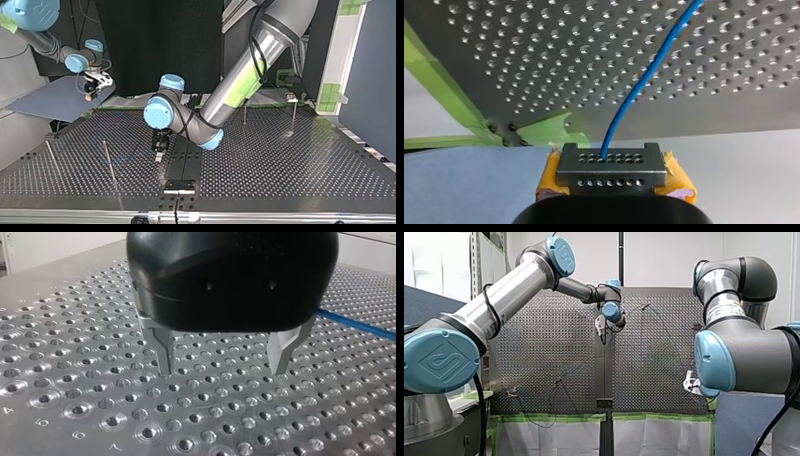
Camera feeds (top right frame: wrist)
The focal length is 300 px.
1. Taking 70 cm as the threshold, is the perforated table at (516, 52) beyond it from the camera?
no
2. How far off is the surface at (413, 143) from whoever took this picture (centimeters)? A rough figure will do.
47 cm
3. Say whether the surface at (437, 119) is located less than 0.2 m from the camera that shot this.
no
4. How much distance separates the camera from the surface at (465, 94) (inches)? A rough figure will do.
14 in
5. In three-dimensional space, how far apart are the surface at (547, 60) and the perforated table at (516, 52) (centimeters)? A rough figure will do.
3 cm
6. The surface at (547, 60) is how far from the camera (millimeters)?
299 mm
